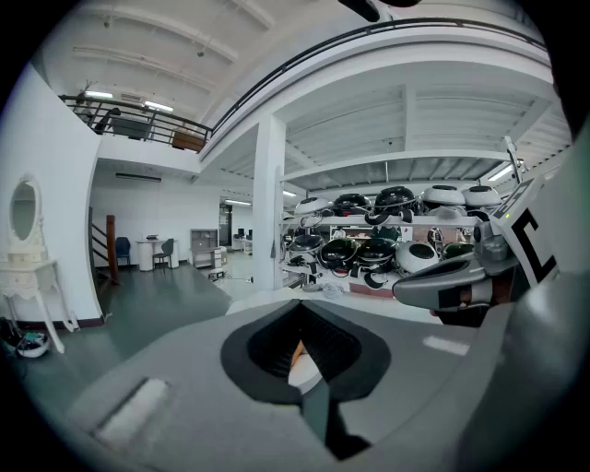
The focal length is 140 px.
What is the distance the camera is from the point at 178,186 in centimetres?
310.6

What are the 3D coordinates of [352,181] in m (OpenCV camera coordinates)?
(0.574, -0.535, 1.314)

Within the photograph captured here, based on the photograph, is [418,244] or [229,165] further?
[229,165]

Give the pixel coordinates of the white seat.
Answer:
[307,373]

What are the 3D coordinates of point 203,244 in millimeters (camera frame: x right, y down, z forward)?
(-2827, 339, 3787)

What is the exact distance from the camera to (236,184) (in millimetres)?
4170

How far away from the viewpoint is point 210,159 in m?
2.24

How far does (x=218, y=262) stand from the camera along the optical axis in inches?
154.41

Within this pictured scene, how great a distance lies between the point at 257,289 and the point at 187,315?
3.324ft

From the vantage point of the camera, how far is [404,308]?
40.08 inches

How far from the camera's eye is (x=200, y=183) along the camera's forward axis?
3.62 metres

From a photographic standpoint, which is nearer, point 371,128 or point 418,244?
point 418,244

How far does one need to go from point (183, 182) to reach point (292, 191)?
326.1 cm

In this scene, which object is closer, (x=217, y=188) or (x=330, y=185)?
(x=330, y=185)

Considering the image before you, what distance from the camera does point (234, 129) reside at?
1701 mm

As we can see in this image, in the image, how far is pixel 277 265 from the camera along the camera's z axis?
1.33 meters

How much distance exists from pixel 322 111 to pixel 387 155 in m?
1.27

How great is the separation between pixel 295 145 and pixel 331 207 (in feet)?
5.76
